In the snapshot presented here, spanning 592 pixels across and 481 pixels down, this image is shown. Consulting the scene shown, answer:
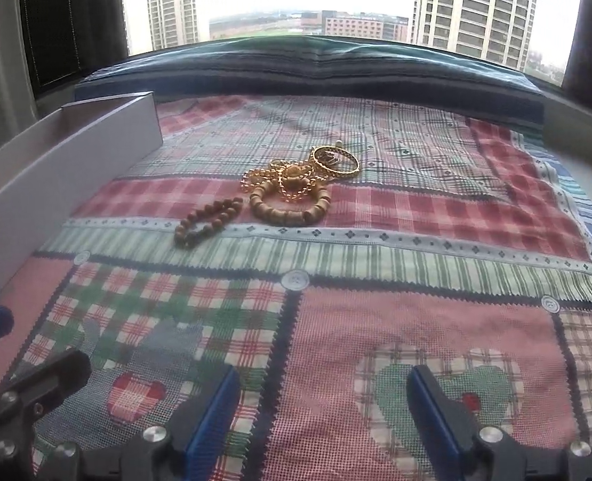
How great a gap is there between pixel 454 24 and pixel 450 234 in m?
0.65

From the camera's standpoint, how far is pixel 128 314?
0.25 meters

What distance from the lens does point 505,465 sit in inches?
2.03

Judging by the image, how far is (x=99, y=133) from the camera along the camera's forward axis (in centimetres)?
38.3

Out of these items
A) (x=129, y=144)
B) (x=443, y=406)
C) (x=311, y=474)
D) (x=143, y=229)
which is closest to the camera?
(x=443, y=406)

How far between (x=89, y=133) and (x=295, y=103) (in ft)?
1.25

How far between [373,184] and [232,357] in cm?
25.9

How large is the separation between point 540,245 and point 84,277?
0.49 metres

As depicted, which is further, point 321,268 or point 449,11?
point 449,11

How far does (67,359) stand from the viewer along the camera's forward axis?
103 mm

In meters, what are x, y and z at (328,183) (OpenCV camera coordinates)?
(0.037, -0.068, 0.386)

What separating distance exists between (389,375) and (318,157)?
292 mm

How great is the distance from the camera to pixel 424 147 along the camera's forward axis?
466 millimetres

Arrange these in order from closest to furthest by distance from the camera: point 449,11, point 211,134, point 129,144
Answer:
1. point 129,144
2. point 211,134
3. point 449,11

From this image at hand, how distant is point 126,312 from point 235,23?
78.2 cm

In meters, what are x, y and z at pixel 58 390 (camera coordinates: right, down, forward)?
(-0.092, 0.052, 0.091)

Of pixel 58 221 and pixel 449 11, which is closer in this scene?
pixel 58 221

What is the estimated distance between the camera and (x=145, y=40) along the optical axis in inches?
29.78

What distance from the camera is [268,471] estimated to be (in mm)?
156

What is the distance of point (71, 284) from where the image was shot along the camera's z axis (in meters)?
0.28

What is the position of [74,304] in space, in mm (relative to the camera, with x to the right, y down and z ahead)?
(-213, 53, 257)

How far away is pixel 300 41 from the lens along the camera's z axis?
0.58 meters

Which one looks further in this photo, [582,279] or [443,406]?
[582,279]
